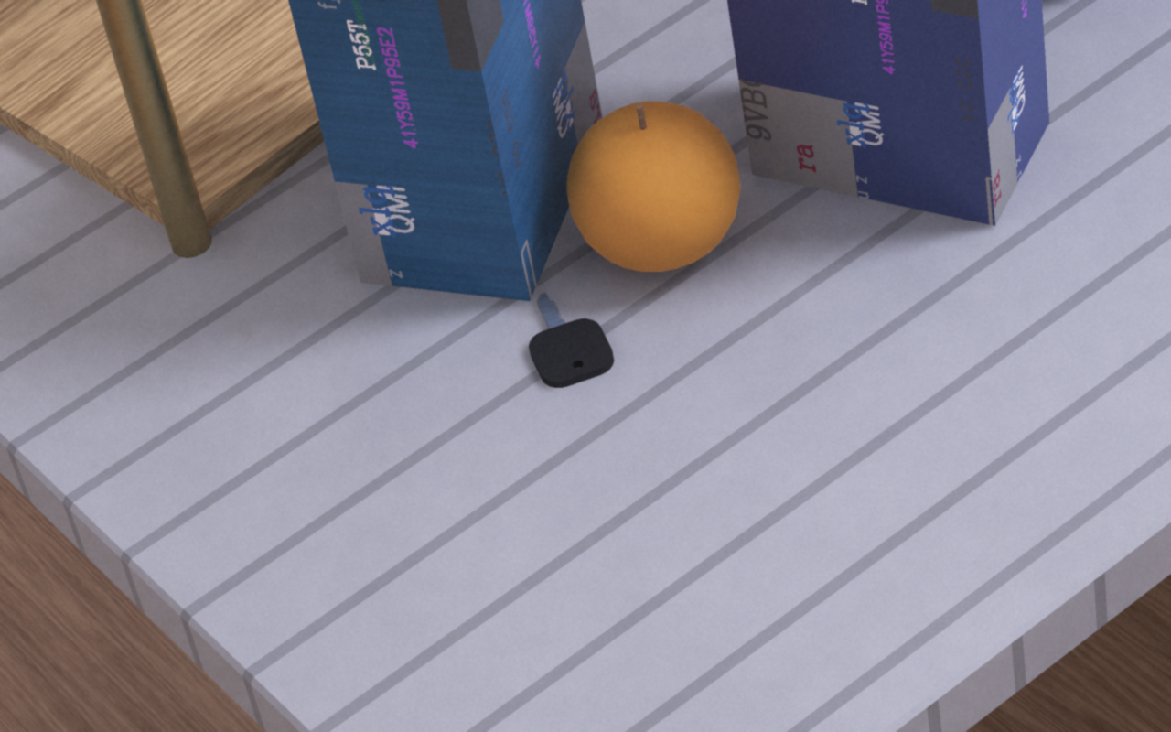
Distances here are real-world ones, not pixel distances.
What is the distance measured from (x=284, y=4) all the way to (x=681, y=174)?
236 millimetres

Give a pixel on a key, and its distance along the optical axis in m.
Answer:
(568, 348), 1.311 m

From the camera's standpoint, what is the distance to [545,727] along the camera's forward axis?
119.5cm

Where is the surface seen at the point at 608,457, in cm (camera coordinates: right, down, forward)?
(0.8, 3.2, 127.6)

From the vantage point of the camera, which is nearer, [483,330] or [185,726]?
[483,330]

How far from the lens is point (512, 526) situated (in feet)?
4.13

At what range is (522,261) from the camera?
132.1 cm

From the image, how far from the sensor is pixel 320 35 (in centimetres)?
126.4

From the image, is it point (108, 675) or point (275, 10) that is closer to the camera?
point (275, 10)

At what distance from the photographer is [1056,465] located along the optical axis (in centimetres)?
124.4

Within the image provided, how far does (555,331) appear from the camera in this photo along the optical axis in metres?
1.32

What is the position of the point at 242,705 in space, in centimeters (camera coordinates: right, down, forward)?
(-11.8, 11.7, 125.3)

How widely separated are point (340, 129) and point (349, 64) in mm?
33

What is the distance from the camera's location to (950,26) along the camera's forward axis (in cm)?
126.5

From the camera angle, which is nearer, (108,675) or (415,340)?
(415,340)

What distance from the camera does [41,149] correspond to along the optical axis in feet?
4.70

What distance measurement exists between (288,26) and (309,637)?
0.31m

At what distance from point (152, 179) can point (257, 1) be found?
13.6 cm
